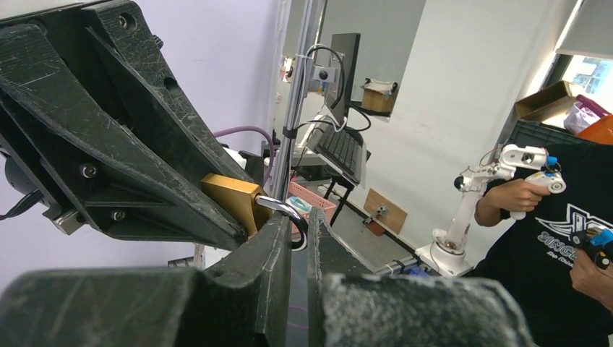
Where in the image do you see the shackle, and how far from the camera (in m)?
284,209, 0.136 m
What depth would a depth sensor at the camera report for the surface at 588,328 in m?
0.881 m from the camera.
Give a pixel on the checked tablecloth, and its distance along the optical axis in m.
This photo doesn't show any checked tablecloth.
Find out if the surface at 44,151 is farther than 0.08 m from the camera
Yes
